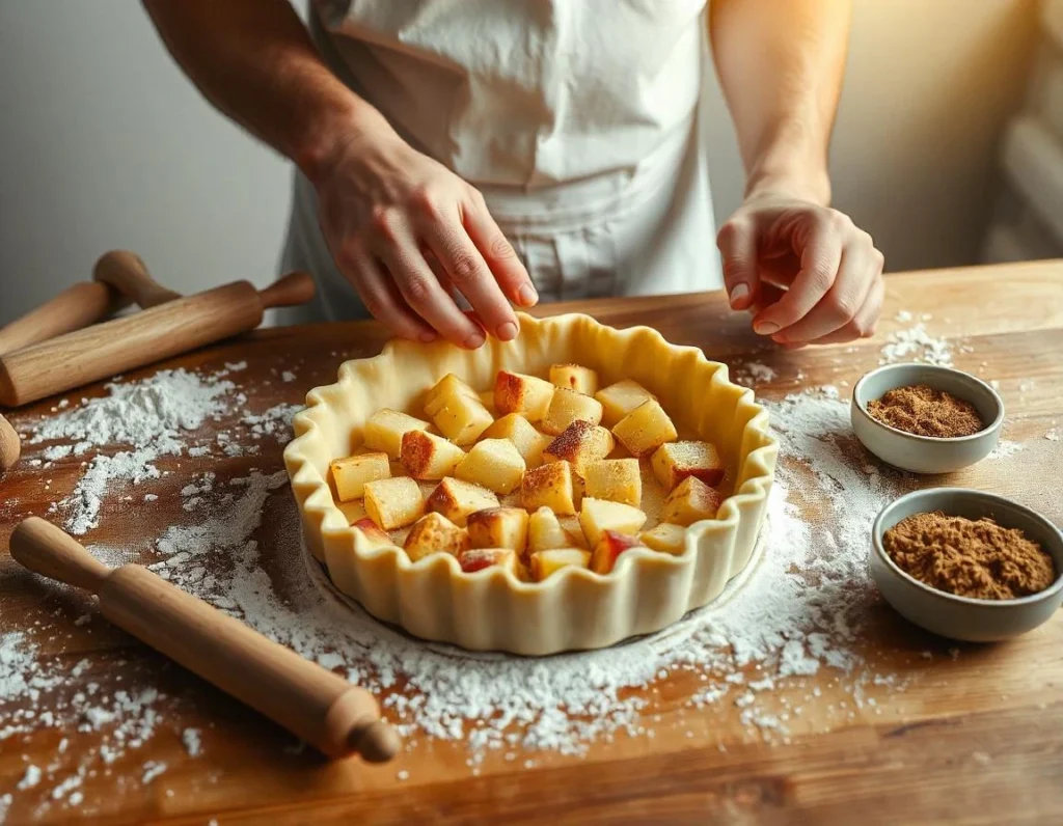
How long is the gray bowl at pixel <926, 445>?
It's about 3 inches long.
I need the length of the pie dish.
It's about 10 inches long.
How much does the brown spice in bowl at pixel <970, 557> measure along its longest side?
About 3 inches.
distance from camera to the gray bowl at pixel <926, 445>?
Approximately 35 inches.
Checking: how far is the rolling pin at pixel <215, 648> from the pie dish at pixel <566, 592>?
My estimate is 7 inches.
